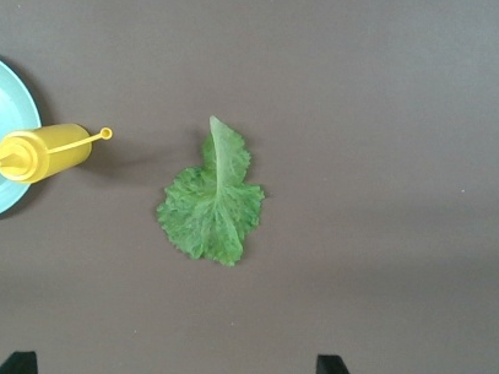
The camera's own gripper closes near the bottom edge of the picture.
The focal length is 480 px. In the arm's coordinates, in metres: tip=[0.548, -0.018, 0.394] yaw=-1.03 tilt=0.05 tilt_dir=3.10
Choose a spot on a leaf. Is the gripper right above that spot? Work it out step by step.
Leaf: pixel (211, 209)
Going straight down, the gripper lands at: (209, 191)
Offset right in the image ≈ 0.001 m
Offset up in the image ≈ -0.019 m
Image right, in the arm's axes = (cos(yaw), sin(yaw)) = (cos(-1.03), sin(-1.03)) = (0.515, -0.857)
Image up, in the arm's axes = (-sin(yaw), cos(yaw)) = (0.857, 0.515)
Move = offset right × image right + offset up × image up = 0.001 × (0.515, -0.857) + (-0.019) × (0.857, 0.515) = (-0.016, -0.011) m
Target = tip + move = (0.548, -0.018) + (-0.016, -0.011) = (0.532, -0.029) m
Distance to move = √((-0.016)² + (-0.011)²) = 0.019 m
Lined up (within 0.02 m)? 0.019 < 0.02, so yes
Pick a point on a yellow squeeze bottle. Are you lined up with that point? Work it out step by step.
Yellow squeeze bottle: pixel (28, 155)
Going straight down, the gripper lands at: (209, 191)
Offset right in the image ≈ -0.149 m
Offset up in the image ≈ 0.055 m
Image right, in the arm's axes = (cos(yaw), sin(yaw)) = (cos(-1.03), sin(-1.03)) = (0.515, -0.857)
Image up, in the arm's axes = (-sin(yaw), cos(yaw)) = (0.857, 0.515)
Move = offset right × image right + offset up × image up = -0.149 × (0.515, -0.857) + 0.055 × (0.857, 0.515) = (-0.030, 0.156) m
Target = tip + move = (0.548, -0.018) + (-0.030, 0.156) = (0.518, 0.138) m
Distance to move = √((-0.030)² + 0.156²) = 0.159 m
Lined up (within 0.02 m)? 0.159 ≥ 0.02, so no
